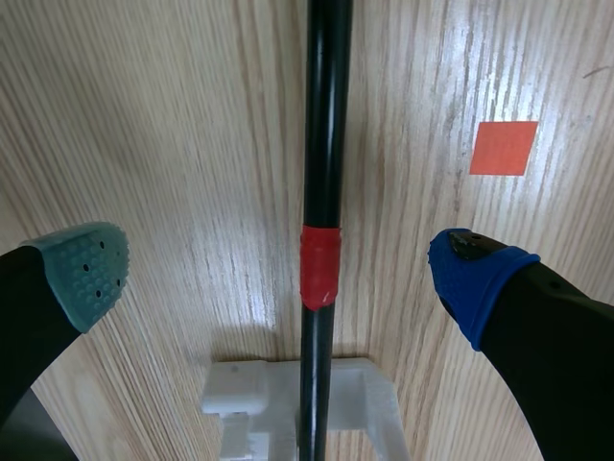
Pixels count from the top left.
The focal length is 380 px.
depth of the spot at pixel column 66, row 275: 86 millimetres
depth of the spot at pixel column 545, row 163: 128 millimetres
depth of the spot at pixel column 389, row 271: 151 millimetres
depth of the spot at pixel column 92, row 124: 118 millimetres
depth of the spot at pixel column 545, row 412: 71 millimetres
depth of the spot at pixel column 85, row 126: 118 millimetres
